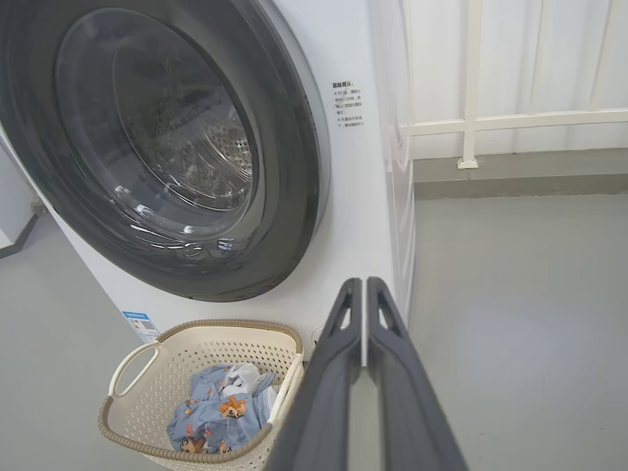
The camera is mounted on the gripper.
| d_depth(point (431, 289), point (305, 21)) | 41.3 centimetres |
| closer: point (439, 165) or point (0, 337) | point (0, 337) |
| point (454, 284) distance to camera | 71.2 centimetres |
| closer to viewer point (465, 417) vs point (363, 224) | point (363, 224) |
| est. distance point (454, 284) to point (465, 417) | 31.0 centimetres |
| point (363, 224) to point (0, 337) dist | 102.1 centimetres |
